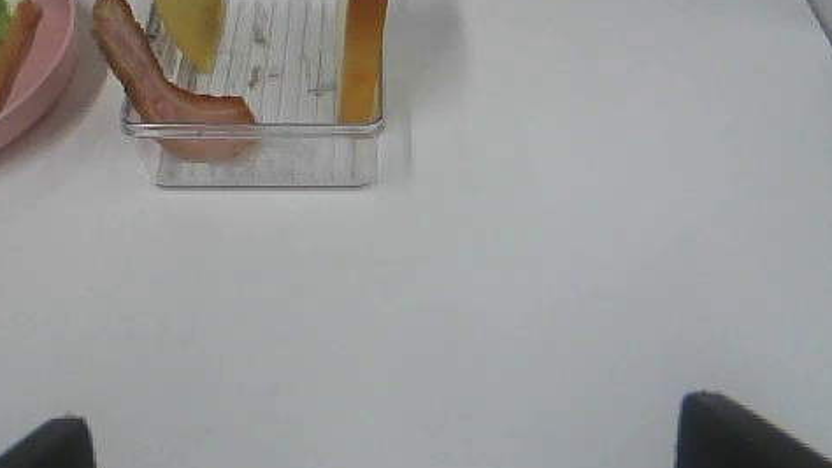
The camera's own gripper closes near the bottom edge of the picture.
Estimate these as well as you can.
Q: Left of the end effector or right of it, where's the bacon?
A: Left
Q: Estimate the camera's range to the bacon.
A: About 0.452 m
